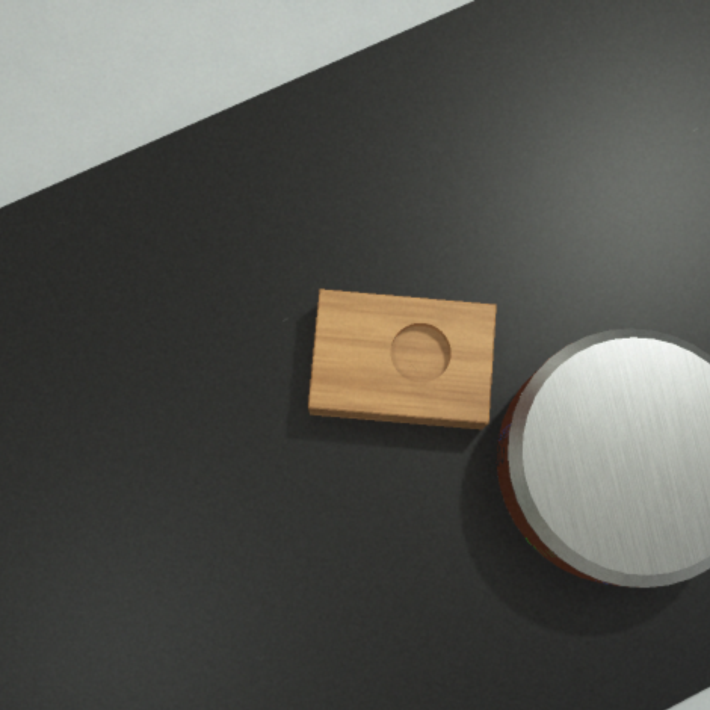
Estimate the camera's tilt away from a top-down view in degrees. 11°.
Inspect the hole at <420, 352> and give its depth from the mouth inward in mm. 5 millimetres.
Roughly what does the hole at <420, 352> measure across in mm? 21 millimetres.
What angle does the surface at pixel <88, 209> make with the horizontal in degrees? 0°.
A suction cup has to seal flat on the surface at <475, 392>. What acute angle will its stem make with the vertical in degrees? 0°.
